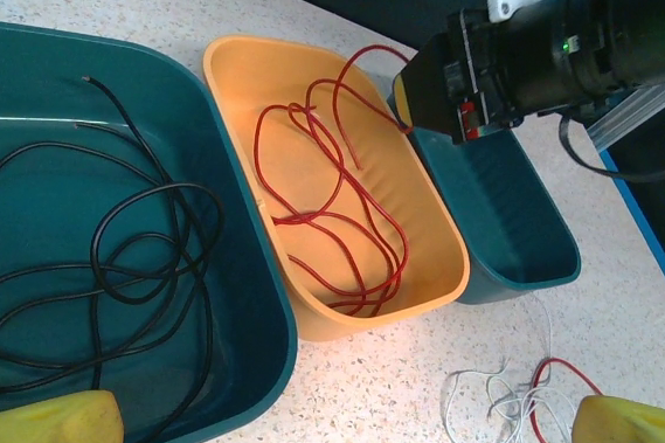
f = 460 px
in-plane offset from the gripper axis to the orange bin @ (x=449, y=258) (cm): right: 8.1 / down: 9.4
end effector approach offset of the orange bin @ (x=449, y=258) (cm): 25.0
